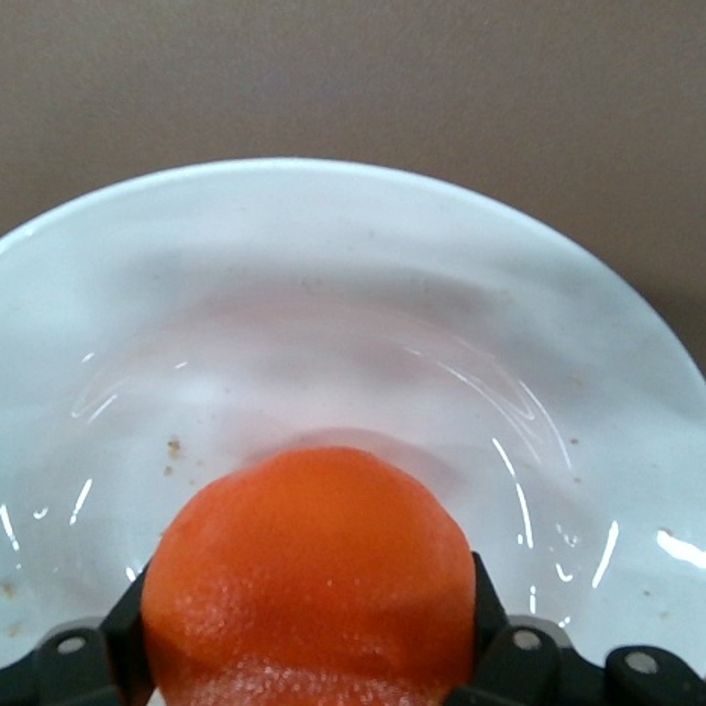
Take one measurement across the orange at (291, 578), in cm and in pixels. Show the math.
Real size ≈ 6.9 cm
Endpoints: (146, 578), (474, 578)
Size in the image = 474 − 146 = 328 px
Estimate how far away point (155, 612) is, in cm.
11.5
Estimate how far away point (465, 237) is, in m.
0.133
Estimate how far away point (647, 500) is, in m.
0.160
